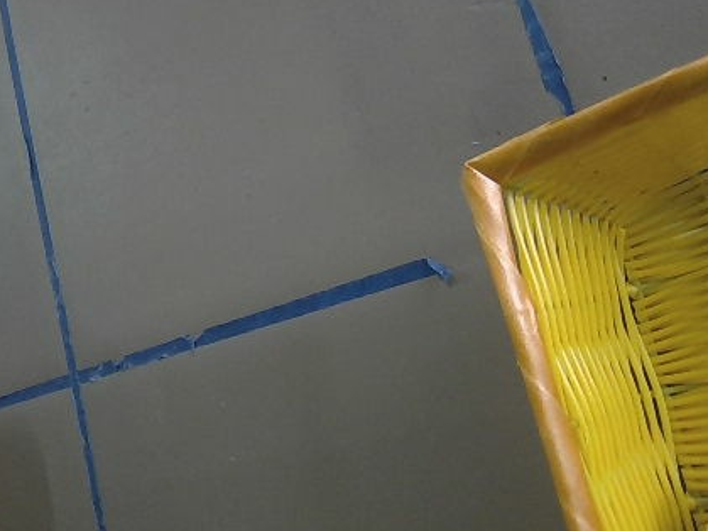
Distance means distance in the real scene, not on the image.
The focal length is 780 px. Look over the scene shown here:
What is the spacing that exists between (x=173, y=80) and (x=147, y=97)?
0.086ft

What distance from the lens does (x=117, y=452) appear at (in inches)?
21.64

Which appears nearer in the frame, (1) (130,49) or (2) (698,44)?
(2) (698,44)

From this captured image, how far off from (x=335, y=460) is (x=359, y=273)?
107 millimetres

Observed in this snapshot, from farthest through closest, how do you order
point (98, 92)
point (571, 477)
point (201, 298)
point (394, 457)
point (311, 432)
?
point (98, 92)
point (201, 298)
point (311, 432)
point (394, 457)
point (571, 477)

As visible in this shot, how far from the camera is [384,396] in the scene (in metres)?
0.43

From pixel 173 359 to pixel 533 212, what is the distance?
28.5 cm

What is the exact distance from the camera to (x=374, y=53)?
42.6 centimetres

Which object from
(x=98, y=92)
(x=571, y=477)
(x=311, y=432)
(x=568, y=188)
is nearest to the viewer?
(x=571, y=477)

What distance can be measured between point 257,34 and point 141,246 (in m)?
0.17

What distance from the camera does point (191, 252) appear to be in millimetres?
506

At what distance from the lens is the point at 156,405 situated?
0.53m

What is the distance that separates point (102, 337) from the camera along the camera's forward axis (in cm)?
55.6

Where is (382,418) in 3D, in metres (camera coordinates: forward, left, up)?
(0.433, -0.015, -0.082)

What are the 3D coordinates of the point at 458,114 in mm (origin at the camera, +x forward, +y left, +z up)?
(402, -53, 78)

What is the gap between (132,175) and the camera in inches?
21.06

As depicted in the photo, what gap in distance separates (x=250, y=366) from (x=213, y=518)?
10.3 centimetres

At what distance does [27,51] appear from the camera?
59.6 centimetres

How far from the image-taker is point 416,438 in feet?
1.38

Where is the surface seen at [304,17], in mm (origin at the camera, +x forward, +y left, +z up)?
(450, 29, 146)

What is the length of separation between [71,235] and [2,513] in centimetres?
24.1

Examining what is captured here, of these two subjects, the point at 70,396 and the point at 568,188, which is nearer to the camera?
the point at 568,188

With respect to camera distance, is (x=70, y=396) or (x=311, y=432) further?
(x=70, y=396)
